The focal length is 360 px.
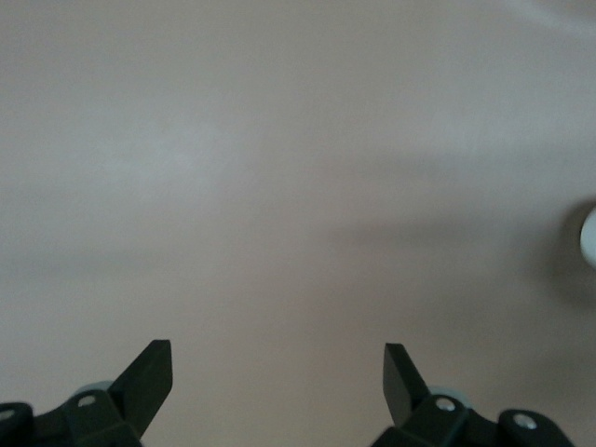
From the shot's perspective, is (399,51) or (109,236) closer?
(399,51)

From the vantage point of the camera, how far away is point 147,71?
47.2cm

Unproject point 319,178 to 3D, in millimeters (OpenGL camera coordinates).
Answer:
(26, 67, -495)

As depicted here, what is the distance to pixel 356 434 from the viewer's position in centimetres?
55.9

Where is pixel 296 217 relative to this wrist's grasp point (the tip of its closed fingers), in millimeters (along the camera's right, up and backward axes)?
(4, 76, -340)

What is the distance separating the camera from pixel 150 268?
0.517m

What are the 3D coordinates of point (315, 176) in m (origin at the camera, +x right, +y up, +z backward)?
(0.020, 0.070, -0.495)

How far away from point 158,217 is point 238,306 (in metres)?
0.171

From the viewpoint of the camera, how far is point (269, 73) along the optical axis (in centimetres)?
47.3

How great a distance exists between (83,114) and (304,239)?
344mm

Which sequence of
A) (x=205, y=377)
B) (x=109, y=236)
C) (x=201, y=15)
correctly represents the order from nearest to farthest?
1. (x=201, y=15)
2. (x=109, y=236)
3. (x=205, y=377)

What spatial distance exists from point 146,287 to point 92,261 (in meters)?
0.085

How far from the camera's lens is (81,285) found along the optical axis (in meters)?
0.521

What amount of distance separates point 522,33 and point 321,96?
274 millimetres

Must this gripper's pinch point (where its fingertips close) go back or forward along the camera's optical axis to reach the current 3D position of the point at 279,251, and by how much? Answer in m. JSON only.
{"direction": "forward", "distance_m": 0.348}

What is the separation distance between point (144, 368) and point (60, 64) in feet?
1.664

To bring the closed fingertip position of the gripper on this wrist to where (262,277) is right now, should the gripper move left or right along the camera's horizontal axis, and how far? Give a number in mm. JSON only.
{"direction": "left", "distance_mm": 45}

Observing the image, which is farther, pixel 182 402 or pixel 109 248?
pixel 182 402

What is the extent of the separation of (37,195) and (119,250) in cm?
13.4

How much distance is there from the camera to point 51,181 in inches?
19.52

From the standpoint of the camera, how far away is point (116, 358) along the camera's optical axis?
1.771 feet

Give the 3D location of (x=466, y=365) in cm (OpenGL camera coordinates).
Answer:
(24.9, -20.8, -54.0)

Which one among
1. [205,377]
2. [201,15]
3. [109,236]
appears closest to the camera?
[201,15]

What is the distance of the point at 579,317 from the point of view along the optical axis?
52.8 centimetres

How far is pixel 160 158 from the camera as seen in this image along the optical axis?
1.611 feet

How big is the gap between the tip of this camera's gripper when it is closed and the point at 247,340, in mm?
391
